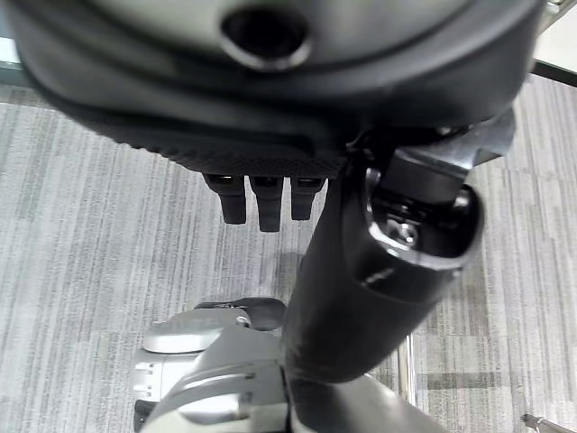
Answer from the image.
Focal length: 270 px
<question>Checking: how far is the surface at (103, 197) from my camera right now in mm?</question>
<answer>534 mm</answer>
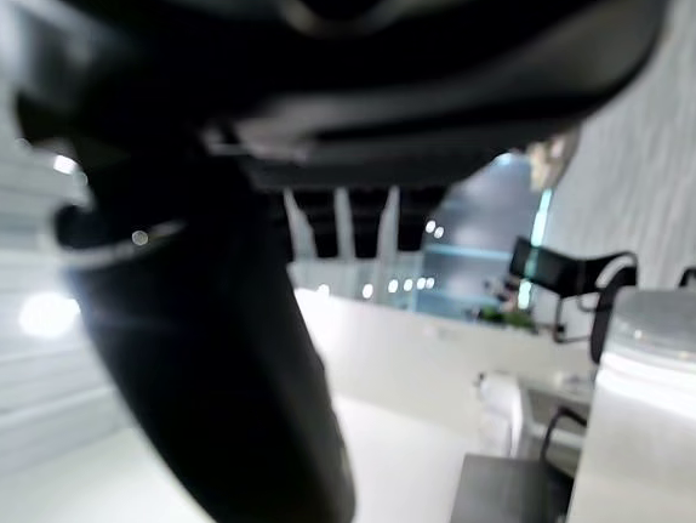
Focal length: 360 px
<question>Checking: how far is the surface at (332, 414) from my camera right now in mm?</question>
<answer>86 mm</answer>
